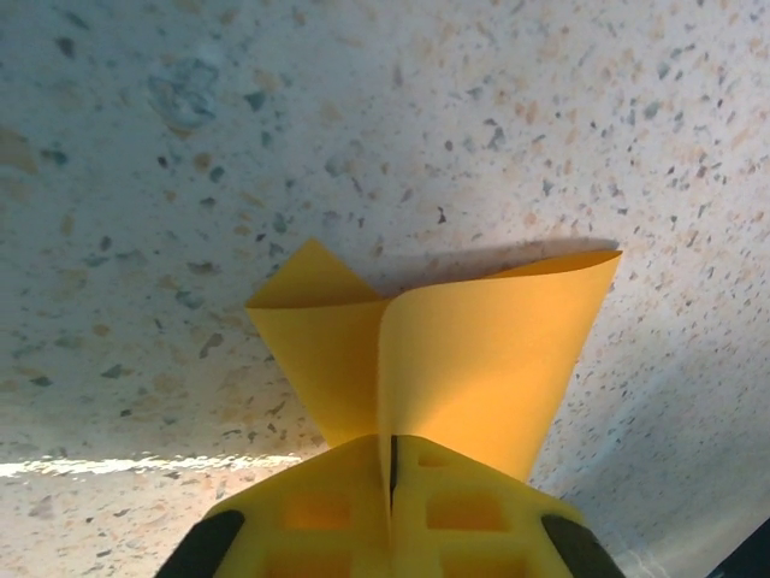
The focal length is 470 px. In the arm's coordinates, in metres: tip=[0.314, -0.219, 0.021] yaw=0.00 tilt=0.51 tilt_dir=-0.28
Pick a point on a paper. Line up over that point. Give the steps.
Paper: at (481, 349)
Going straight down, the gripper lands at: (373, 431)
Gap right in the image: about 0.027 m
Gap up in the image: about 0.012 m
Image right, in the arm's axes = (cos(yaw), sin(yaw)) = (cos(0.00), sin(0.00)) = (1.000, 0.000)
Image up, in the arm's axes = (-sin(yaw), cos(yaw)) = (0.000, 1.000)
Move = gap right * image right + gap up * image up = 0.027 * (1.000, 0.000) + 0.012 * (0.000, 1.000) = (0.027, 0.012) m
Goal = tip + move = (0.314, -0.219) + (0.027, 0.012) = (0.341, -0.207) m
Distance to move = sqrt(0.027^2 + 0.012^2) = 0.030 m
Already lined up (within 0.02 m)? 0.030 >= 0.02, so no
